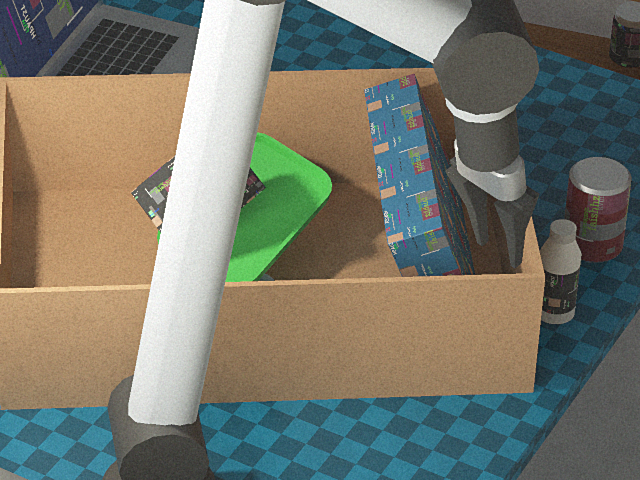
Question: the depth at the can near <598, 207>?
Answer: Roughly 3.04 meters.

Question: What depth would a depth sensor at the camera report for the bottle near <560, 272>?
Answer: Roughly 2.96 meters.

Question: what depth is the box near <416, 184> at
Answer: Roughly 2.91 meters.

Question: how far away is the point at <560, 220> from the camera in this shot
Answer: Roughly 2.96 meters.

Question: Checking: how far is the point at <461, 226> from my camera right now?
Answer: Roughly 3.06 meters.

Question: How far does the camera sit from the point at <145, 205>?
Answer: Roughly 2.89 meters.

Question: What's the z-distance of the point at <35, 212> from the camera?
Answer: Roughly 3.14 meters.

